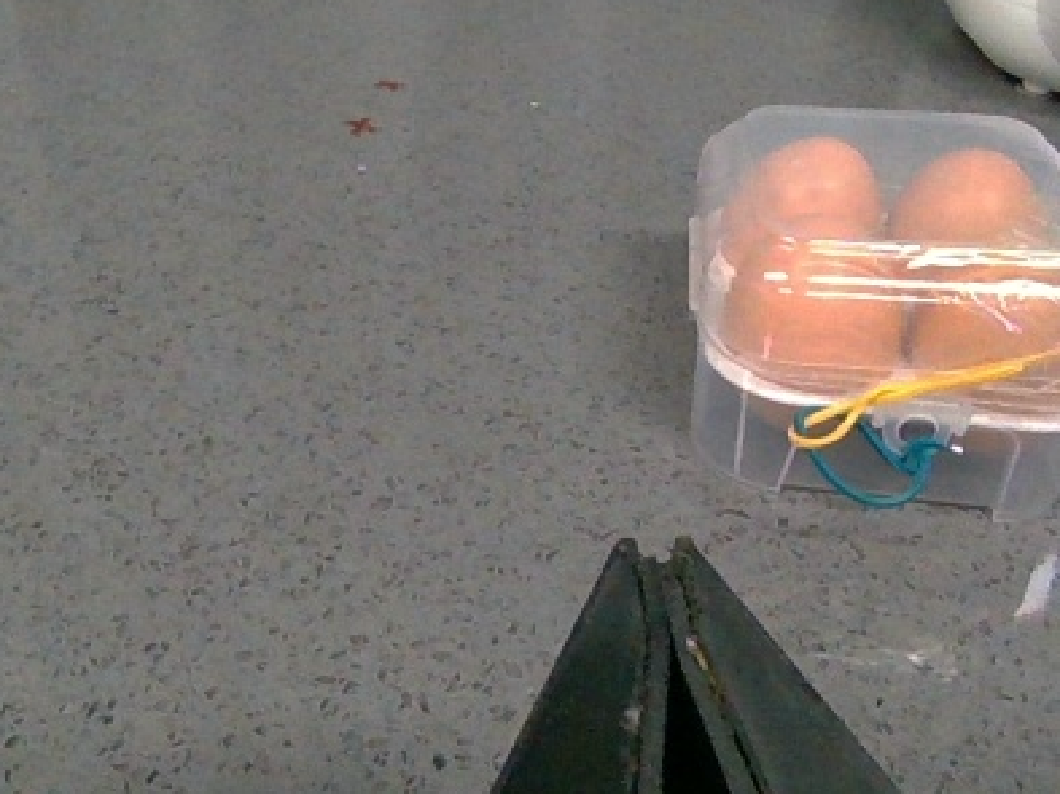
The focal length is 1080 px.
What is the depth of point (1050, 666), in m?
0.220
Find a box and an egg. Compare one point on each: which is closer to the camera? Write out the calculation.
Box: pixel (916, 297), depth ≈ 23.7 cm
Egg: pixel (969, 195), depth ≈ 27.4 cm
Depths: 23.7 < 27.4
Closer: box
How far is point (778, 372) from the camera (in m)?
0.239
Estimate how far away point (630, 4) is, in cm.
58.6
